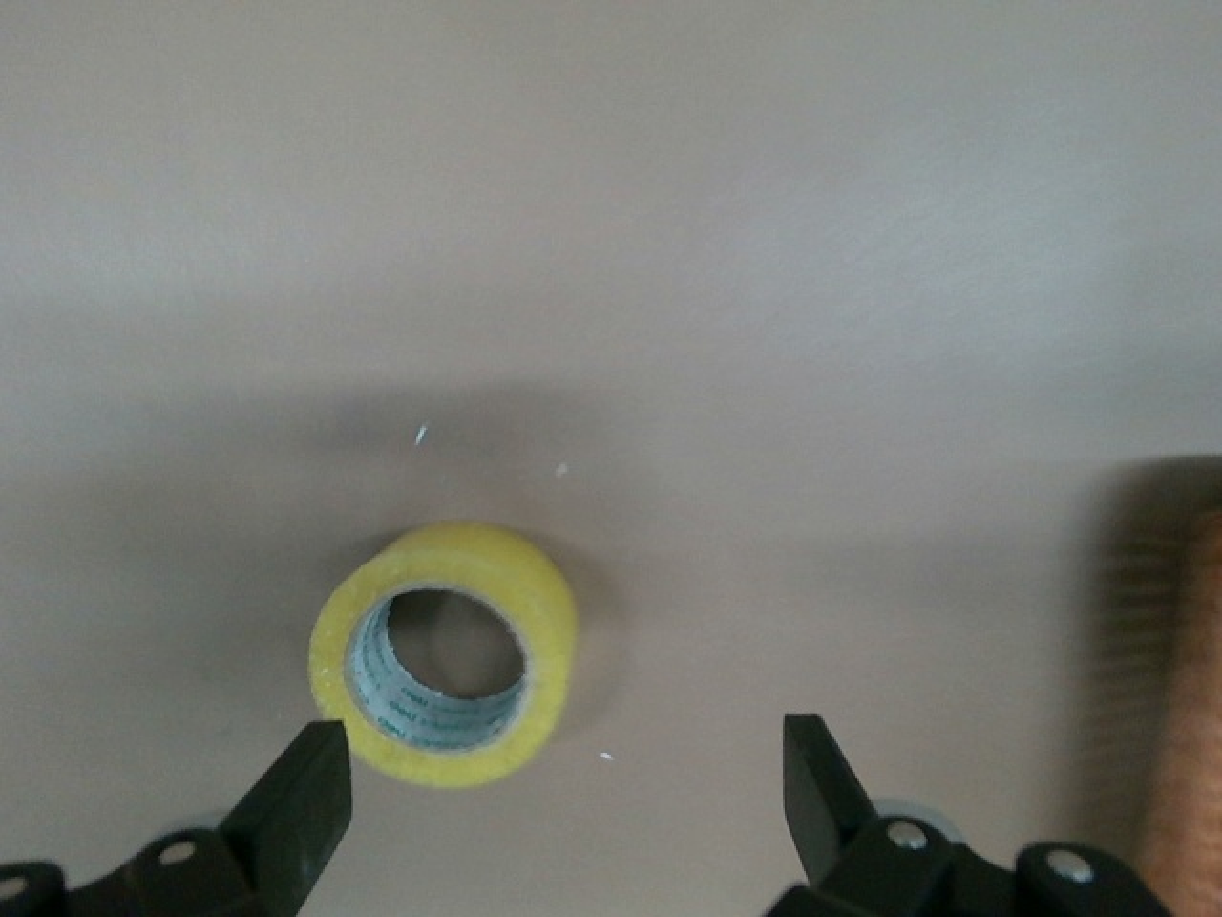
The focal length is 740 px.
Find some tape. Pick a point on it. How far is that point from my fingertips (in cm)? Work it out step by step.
Where the fingertips would meet: at (567, 730), depth ≈ 16.4 cm
Tape: at (426, 736), depth ≈ 32.9 cm
Ahead = object depth − fingertip depth = 32.9 − 16.4 = 16.5 cm
Right of the fingertips ≈ -7.4 cm
Down from the fingertips ≈ 6.3 cm
Distance = √(ahead² + right² + down²) = √(16.5² + (-7.4)² + 6.3²) = 19.1 cm
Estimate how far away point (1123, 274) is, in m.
0.314
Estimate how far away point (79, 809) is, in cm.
37.8
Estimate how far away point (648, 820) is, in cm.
36.6
